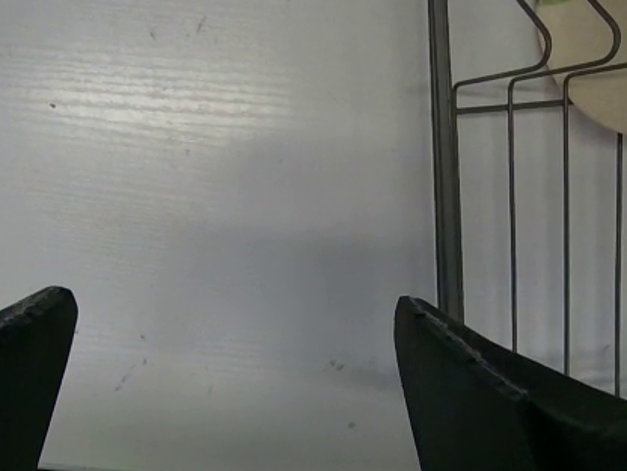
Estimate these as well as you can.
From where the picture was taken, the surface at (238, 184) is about 334 millimetres away.
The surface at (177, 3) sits 316 millimetres from the camera.
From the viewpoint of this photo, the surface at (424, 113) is 338 millimetres away.
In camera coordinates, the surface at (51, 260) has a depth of 330 millimetres.
